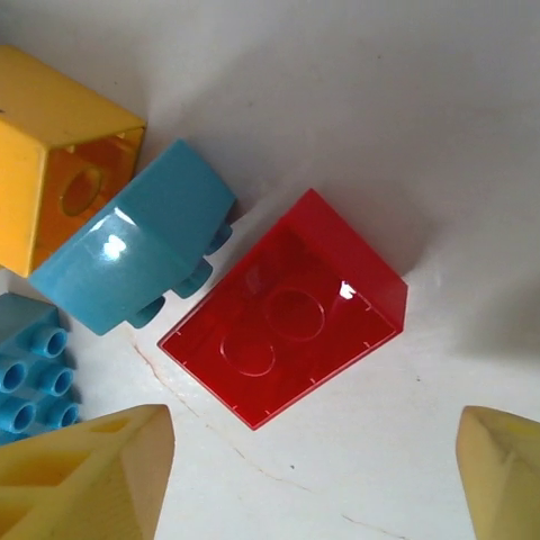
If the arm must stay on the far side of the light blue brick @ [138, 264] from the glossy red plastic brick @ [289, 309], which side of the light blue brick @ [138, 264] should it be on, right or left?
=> Left.
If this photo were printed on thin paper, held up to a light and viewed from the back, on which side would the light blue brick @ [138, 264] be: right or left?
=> Right.
